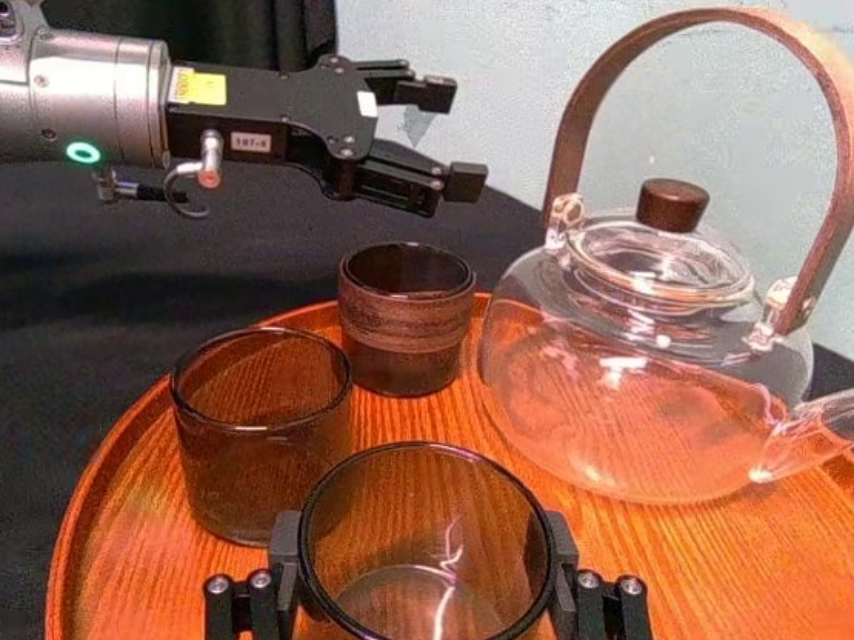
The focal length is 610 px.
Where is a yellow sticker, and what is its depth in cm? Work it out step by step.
Position in the image: (203, 86)
Edges: (172, 84), (227, 89)
Size in pixels = √((227 − 172)² + (89 − 84)²) = 55 px
Physical size ≈ 2.5 cm
Depth = focal length × physical size / size in pixels = 610 × 2.5 / 55 = 27.7 cm
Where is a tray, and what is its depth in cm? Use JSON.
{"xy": [765, 588], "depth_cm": 22.9}
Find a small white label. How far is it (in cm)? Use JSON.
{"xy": [245, 143], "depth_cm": 29.2}
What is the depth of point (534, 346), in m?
0.264
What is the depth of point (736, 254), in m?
0.254
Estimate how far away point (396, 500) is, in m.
0.190
